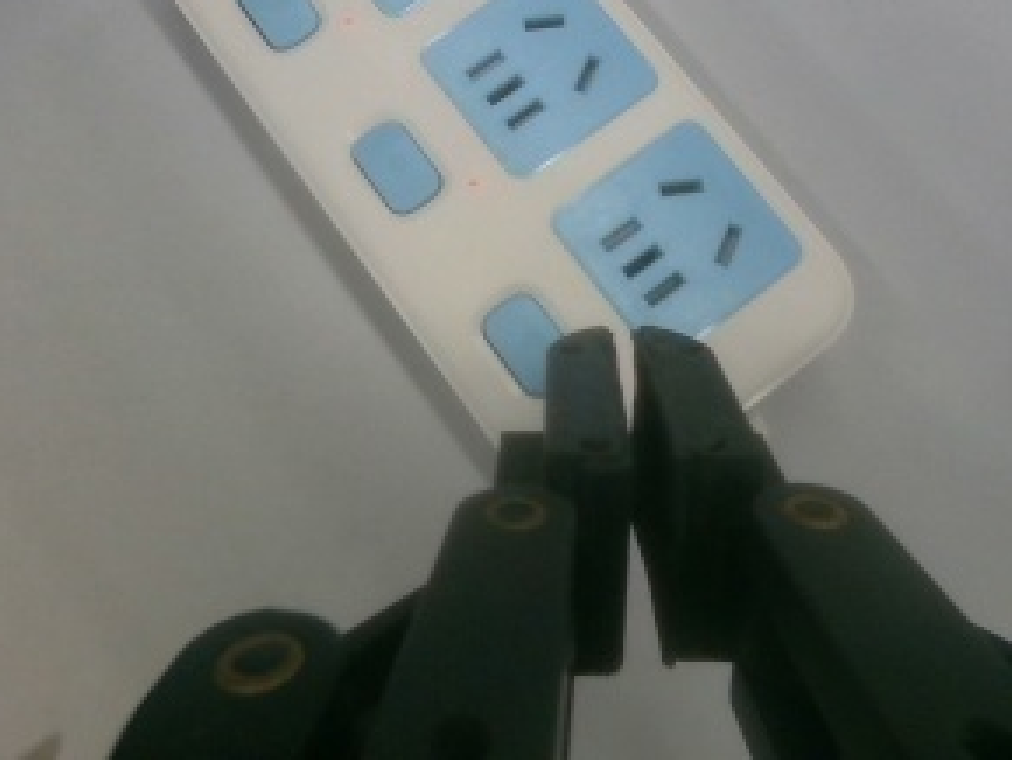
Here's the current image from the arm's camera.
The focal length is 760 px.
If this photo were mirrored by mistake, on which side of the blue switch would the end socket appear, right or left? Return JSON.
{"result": "left"}
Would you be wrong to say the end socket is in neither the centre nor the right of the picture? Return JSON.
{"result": "yes"}
